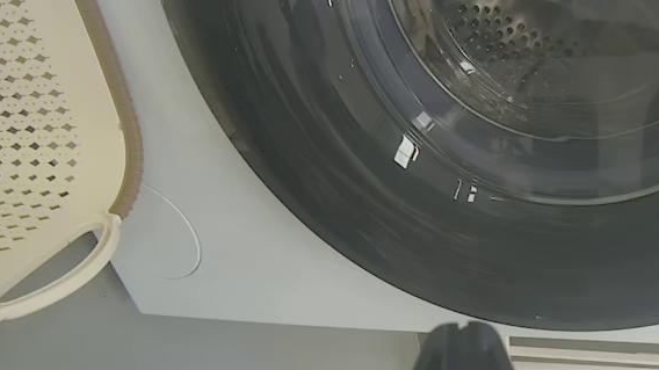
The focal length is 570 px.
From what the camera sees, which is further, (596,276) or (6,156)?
(6,156)

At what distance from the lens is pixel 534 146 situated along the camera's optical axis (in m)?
0.384

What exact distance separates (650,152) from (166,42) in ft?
1.086

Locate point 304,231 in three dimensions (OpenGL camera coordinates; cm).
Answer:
(-1.8, -3.8, -47.1)

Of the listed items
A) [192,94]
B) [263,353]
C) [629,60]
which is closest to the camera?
[629,60]

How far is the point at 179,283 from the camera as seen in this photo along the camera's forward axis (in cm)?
55.3

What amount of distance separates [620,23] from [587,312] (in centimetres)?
19.7

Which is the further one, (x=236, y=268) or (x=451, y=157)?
(x=236, y=268)

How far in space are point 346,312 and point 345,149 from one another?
180 mm

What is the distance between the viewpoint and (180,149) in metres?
0.470

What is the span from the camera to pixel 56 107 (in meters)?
0.456

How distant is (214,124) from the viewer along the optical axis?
0.449m

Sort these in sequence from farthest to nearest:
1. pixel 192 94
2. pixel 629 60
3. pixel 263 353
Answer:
pixel 263 353
pixel 192 94
pixel 629 60

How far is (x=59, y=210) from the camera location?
45.2 cm

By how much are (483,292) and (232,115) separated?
0.204 meters

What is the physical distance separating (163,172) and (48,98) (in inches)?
3.47

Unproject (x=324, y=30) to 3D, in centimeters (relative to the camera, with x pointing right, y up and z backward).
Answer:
(-0.1, 9.3, -36.5)

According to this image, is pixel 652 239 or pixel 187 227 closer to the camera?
pixel 652 239

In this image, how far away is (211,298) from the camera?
0.551m

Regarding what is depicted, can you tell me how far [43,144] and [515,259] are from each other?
346mm

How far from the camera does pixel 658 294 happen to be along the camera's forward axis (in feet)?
1.133

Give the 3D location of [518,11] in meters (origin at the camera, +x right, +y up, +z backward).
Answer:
(0.120, 0.113, -0.359)

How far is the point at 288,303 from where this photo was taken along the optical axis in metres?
0.523
